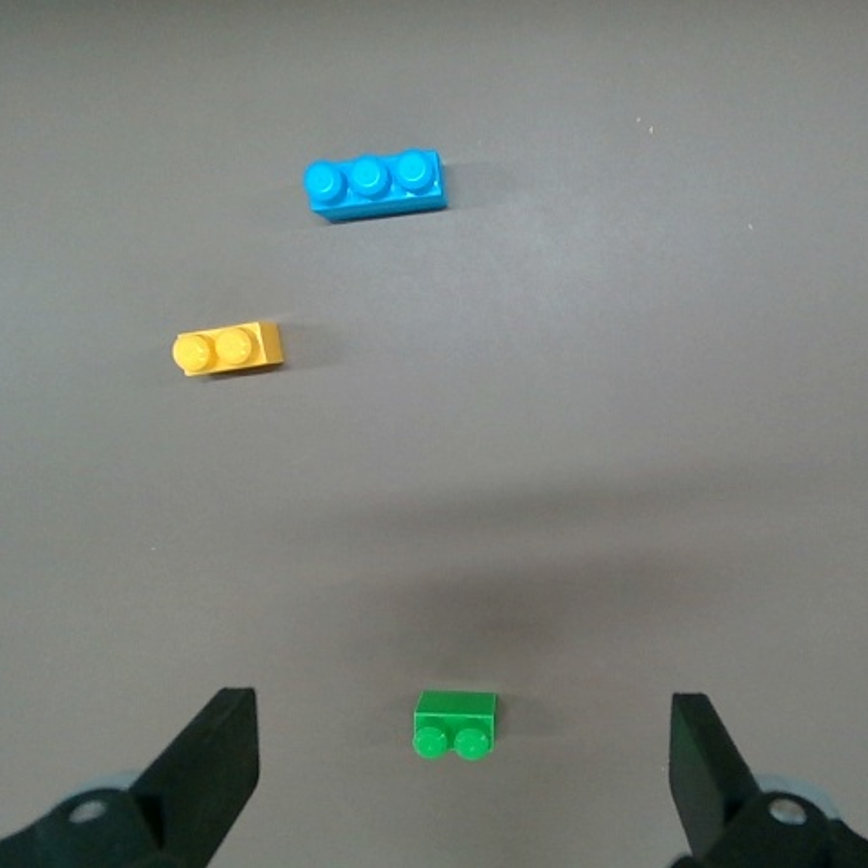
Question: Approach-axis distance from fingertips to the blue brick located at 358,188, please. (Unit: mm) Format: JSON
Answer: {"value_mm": 335}

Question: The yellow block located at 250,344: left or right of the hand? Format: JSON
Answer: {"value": "left"}

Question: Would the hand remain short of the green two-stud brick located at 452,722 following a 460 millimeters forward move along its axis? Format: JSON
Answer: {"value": false}

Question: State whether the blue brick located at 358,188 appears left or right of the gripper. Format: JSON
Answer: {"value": "left"}

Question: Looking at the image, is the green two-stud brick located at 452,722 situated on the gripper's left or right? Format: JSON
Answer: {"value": "left"}

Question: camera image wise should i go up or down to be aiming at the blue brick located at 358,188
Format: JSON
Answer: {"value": "up"}

